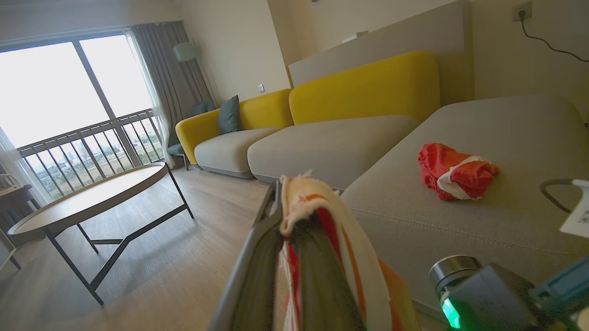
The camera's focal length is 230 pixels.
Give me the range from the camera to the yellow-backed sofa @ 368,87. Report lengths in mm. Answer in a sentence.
From where the picture was taken, the yellow-backed sofa @ 368,87 is about 1380mm away.
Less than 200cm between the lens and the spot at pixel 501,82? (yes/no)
Yes.
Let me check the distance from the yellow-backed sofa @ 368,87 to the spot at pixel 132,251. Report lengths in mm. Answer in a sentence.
The actual distance between the yellow-backed sofa @ 368,87 and the spot at pixel 132,251 is close to 1766mm.
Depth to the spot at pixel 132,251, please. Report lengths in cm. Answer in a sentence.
The range from the camera to the spot at pixel 132,251 is 135.3cm.
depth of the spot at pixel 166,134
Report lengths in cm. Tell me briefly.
The depth of the spot at pixel 166,134 is 306.2cm.
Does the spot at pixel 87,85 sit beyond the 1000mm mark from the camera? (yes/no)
Yes.
